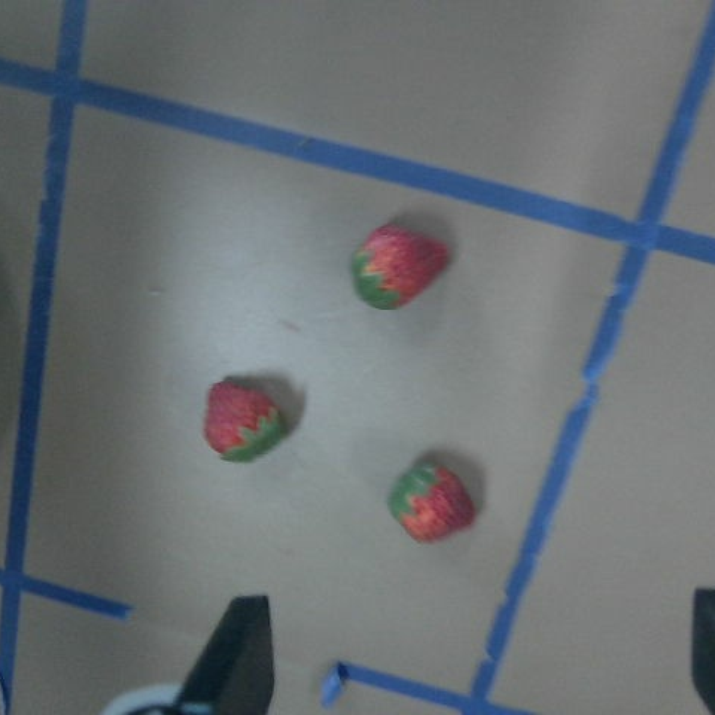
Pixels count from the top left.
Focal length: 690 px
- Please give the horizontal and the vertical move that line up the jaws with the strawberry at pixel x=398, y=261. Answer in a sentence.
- The offset is 2.3 centimeters left and 8.4 centimeters up.
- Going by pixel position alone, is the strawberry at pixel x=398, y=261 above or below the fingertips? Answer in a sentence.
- In the image, the strawberry at pixel x=398, y=261 is above the fingertips.
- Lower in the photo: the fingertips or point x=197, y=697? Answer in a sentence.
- Point x=197, y=697 is lower in the photo.
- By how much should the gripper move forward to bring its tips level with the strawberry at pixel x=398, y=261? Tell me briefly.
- The strawberry at pixel x=398, y=261: 10.3 centimeters.
